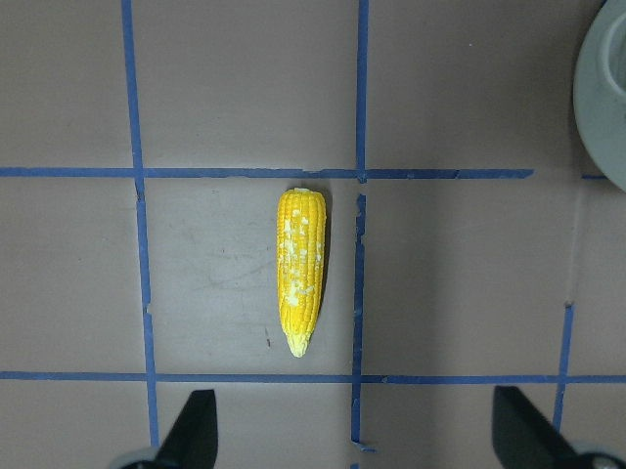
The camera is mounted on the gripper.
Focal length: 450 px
Not the pixel distance, the real one: how far is point (434, 358) from point (80, 135), in millimetres? Leave out the unit. Answer: 458
Can you tell how far point (434, 358) is from the camera, in millimetres? Leave out the unit. Answer: 522
Now determine: point (218, 420) or point (534, 75), which is farther from the camera? Answer: point (218, 420)
Could you estimate how far point (20, 345) is from the camera, in millimetres? Leave out the unit. Answer: 520
quick q: point (432, 34) under 800 mm from the cam? Answer: Yes.
